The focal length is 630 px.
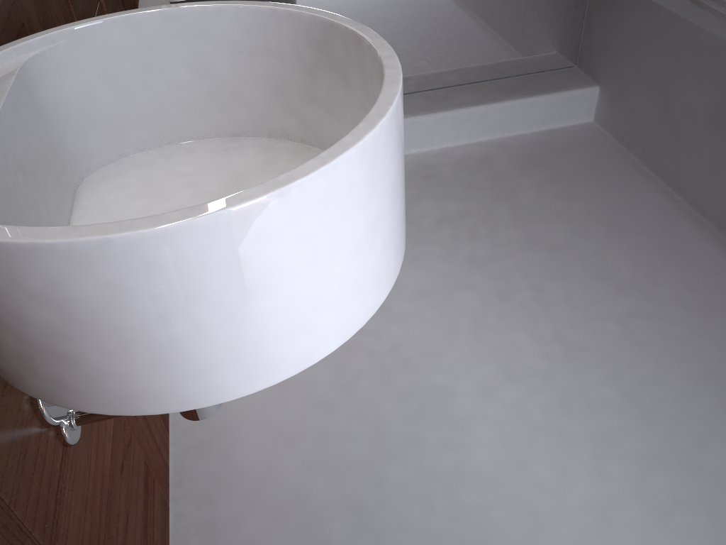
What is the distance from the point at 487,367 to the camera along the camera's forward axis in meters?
1.38

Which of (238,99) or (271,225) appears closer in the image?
(271,225)

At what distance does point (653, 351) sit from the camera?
139 centimetres

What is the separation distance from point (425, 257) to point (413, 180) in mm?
375

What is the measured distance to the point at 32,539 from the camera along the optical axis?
60cm

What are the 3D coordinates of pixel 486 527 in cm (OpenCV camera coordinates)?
(22, 45, 111)

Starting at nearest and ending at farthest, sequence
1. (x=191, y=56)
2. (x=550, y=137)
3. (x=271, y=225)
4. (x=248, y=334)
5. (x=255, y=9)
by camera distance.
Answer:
(x=271, y=225) → (x=248, y=334) → (x=255, y=9) → (x=191, y=56) → (x=550, y=137)

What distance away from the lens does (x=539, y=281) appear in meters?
1.58

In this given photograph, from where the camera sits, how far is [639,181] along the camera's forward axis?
189cm

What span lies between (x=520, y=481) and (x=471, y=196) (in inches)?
37.0

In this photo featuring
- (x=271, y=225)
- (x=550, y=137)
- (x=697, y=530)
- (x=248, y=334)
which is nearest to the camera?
(x=271, y=225)

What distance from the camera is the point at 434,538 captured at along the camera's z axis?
3.61 feet

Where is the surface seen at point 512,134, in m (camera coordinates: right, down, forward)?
(0.51, -0.47, 2.14)

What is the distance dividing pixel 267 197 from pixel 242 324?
0.10 metres

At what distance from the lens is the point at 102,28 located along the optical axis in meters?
0.65

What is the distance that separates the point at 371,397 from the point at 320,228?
96 centimetres

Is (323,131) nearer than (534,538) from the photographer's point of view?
Yes

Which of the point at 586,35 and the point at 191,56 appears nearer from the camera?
the point at 191,56

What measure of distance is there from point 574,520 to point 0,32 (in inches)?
45.5

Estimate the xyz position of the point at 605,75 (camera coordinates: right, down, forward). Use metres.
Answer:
(0.79, -0.64, 2.06)

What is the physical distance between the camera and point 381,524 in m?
1.13

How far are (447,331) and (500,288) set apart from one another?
0.20 meters

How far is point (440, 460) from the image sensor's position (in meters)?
1.22
